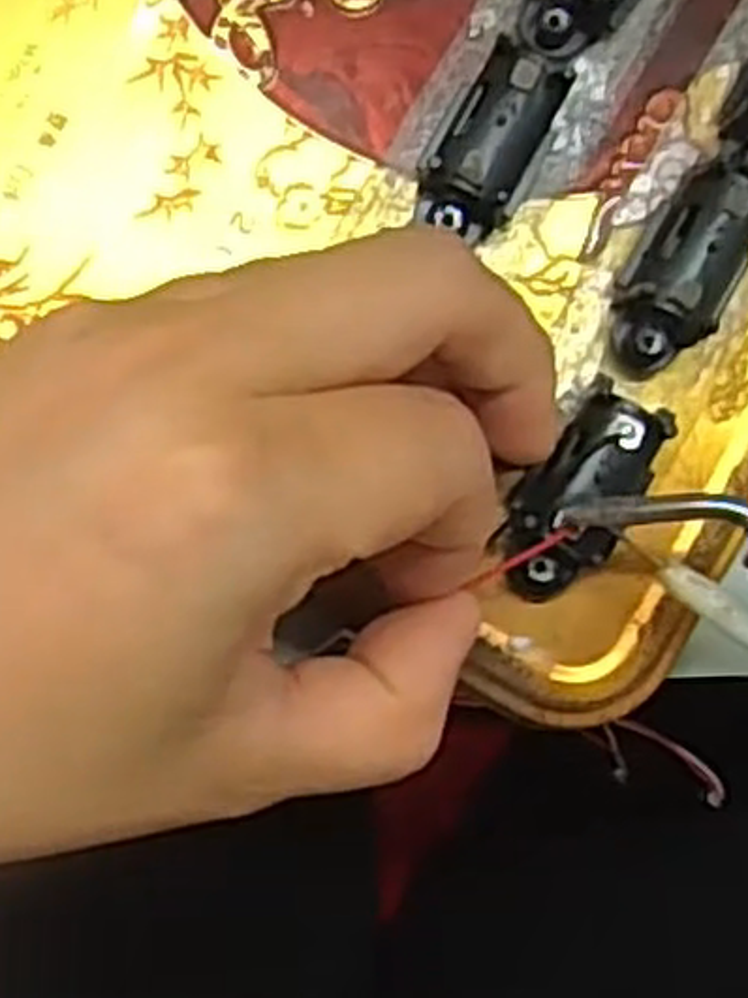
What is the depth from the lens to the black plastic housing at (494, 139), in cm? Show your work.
Edge pixels: (535, 53), (444, 230)
True size across the view ≈ 3.3 cm
Size in pixels = √((535 - 444)² + (230 - 53)²) = 199 px
Focal length ≈ 1310 px
Depth = focal length · true size / size in pixels = 1310 · 3.3 / 199 = 21.7 cm
